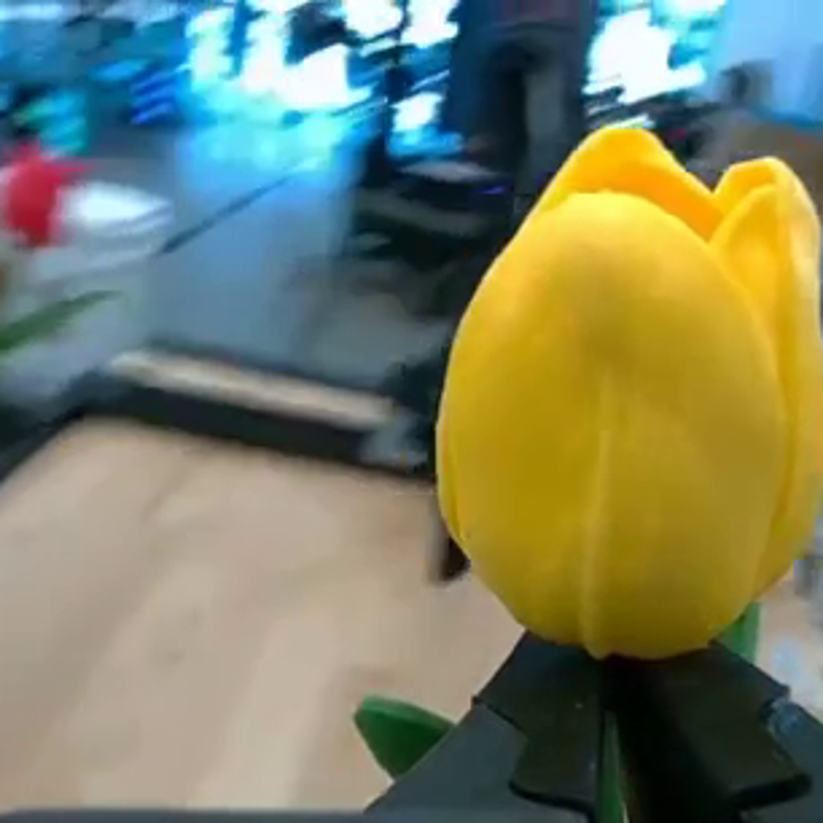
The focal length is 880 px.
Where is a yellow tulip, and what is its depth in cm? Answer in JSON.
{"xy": [636, 428], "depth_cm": 8.4}
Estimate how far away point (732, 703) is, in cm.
7.4
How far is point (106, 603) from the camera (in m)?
0.61
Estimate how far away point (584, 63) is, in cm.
62.4
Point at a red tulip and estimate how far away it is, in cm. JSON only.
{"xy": [38, 176], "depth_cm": 40.7}
